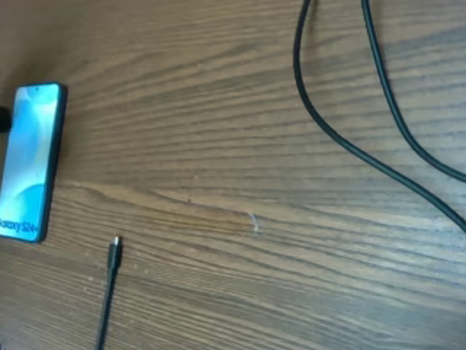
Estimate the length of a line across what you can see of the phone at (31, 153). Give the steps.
Actual size ≈ 15.6 cm
Edge pixels: (18, 238), (43, 83)
Apparent size = √((43 − 18)² + (238 − 83)²) = 157 px
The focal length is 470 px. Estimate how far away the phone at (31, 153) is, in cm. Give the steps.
Distance from the camera = focal length × actual size / apparent size = 470 × 15.6 / 157 = 46.7 cm
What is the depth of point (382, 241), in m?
0.294
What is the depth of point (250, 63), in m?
0.361
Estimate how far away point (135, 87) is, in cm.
41.9
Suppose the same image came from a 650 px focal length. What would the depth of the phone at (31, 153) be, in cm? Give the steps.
Distance from the camera = focal length × actual size / apparent size = 650 × 15.6 / 157 = 64.6 cm
